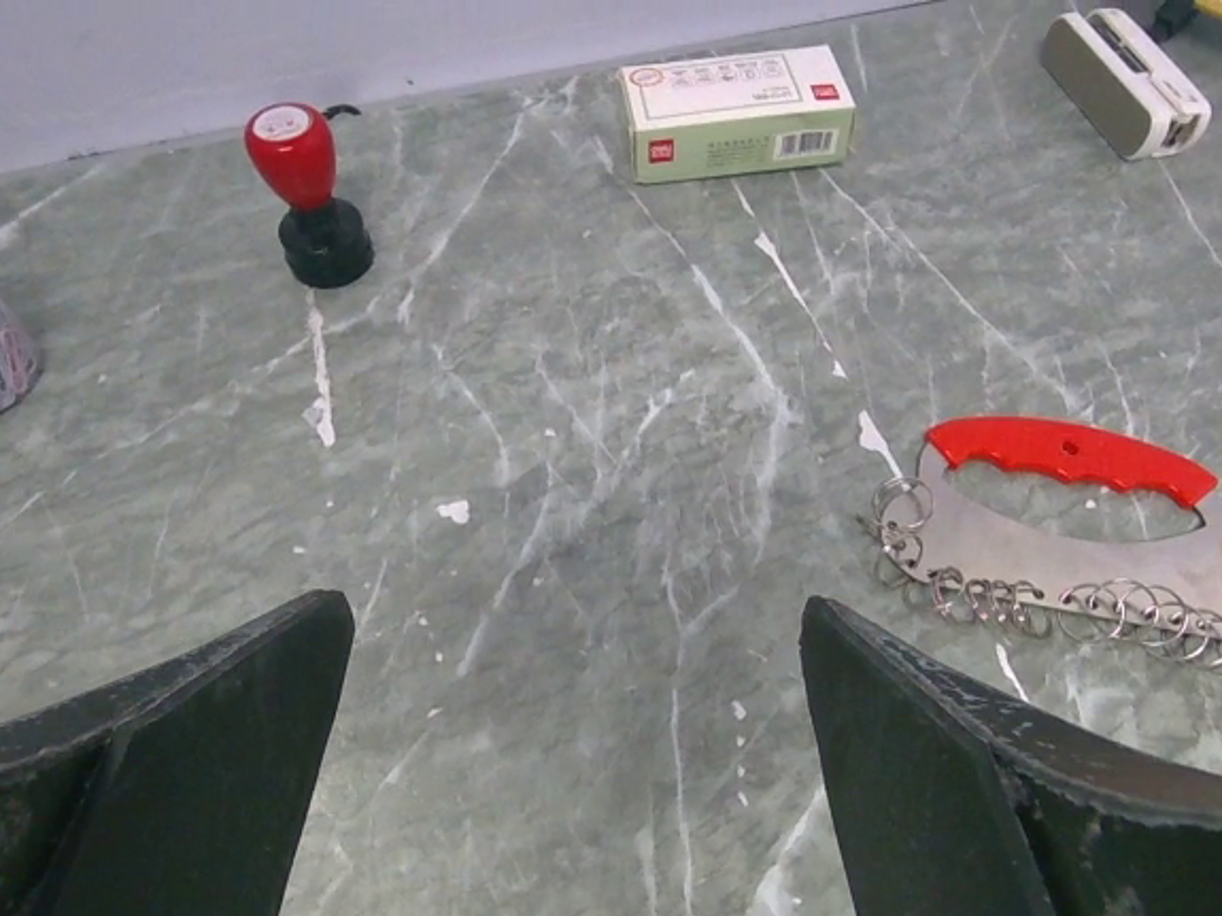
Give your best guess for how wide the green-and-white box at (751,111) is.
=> 0.060 m
